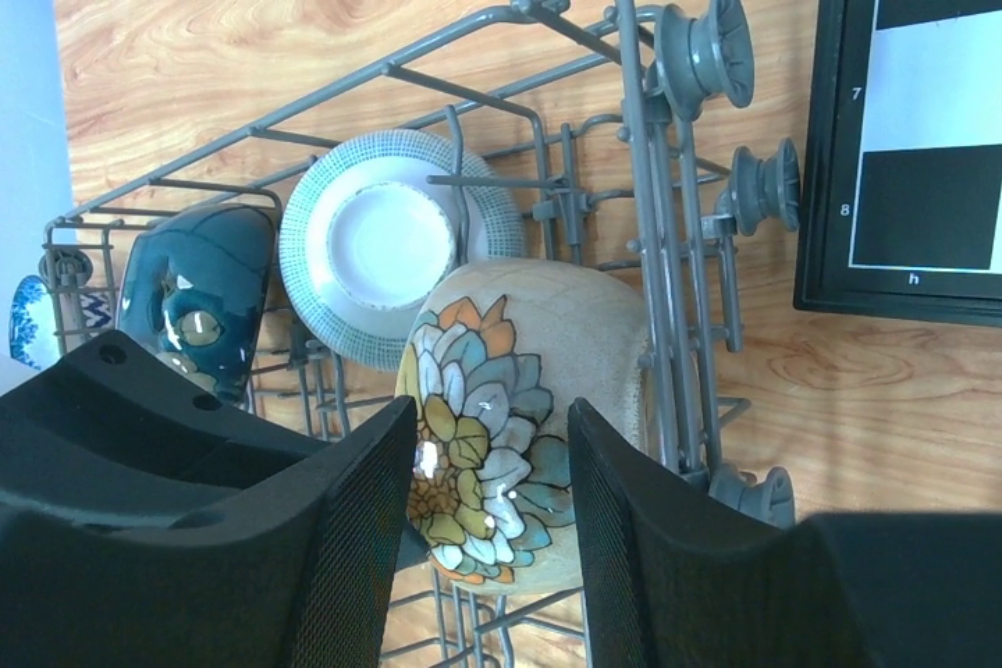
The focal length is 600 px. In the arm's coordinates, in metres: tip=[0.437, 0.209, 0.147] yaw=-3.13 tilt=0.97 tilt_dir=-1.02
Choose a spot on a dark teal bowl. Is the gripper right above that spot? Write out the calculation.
Dark teal bowl: pixel (202, 258)
Spot straight below the gripper: (509, 404)
Offset right in the image ≈ -0.226 m
Offset up in the image ≈ 0.045 m
Image right, in the arm's axes = (cos(yaw), sin(yaw)) = (cos(-3.13), sin(-3.13)) = (-1.000, -0.012)
Image up, in the arm's axes = (-sin(yaw), cos(yaw)) = (0.012, -1.000)
Move = offset right × image right + offset up × image up = -0.226 × (-1.000, -0.012) + 0.045 × (0.012, -1.000) = (0.227, -0.042) m
Target = tip + move = (0.437, 0.209) + (0.227, -0.042) = (0.664, 0.167) m
Distance to move = √(0.227² + (-0.042)²) = 0.231 m
Lined up (within 0.02 m)? 0.231 ≥ 0.02, so no
